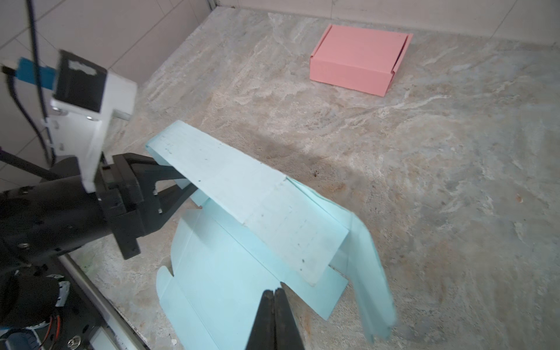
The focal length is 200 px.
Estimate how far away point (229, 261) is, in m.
0.24
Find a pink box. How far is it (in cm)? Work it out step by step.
Pixel: (356, 56)
Edge pixels: (316, 46), (399, 65)
Size in the image = sqrt((399 - 316)^2 + (65 - 46)^2) = 85 px
Actual size: about 15.5 cm
Distance = focal length * actual size / size in the image = 200 * 15.5 / 85 = 36.5 cm
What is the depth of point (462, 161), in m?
0.29
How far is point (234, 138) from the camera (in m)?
0.39
